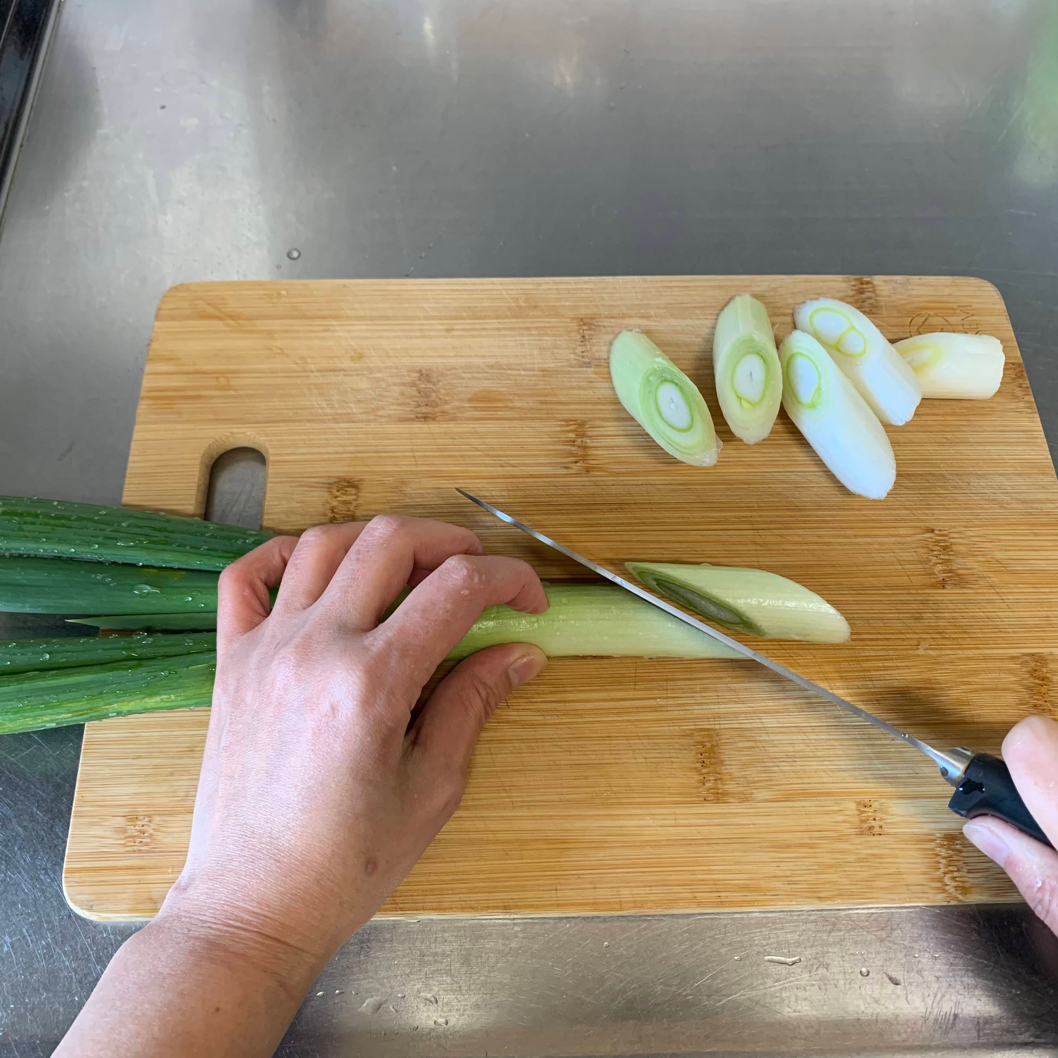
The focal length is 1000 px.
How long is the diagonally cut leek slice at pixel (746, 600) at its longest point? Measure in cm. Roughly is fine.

approximately 8 centimeters

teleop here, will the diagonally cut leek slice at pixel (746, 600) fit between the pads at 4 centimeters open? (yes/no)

yes

